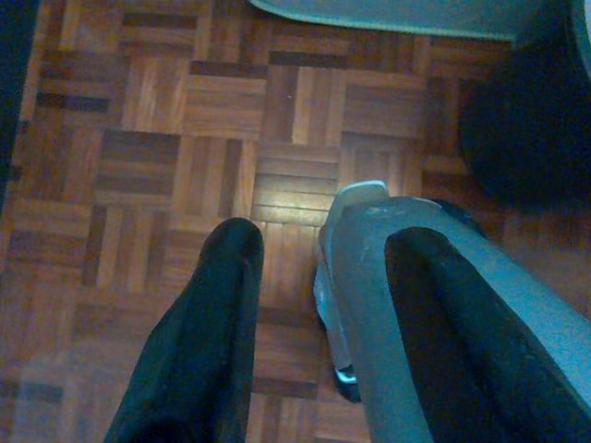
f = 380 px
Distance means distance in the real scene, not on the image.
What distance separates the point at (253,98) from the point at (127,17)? 0.257 metres
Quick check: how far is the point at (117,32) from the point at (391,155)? 0.495 metres
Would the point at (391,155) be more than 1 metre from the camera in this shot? No
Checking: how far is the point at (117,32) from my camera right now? 0.621 metres
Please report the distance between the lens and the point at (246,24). 0.611 metres
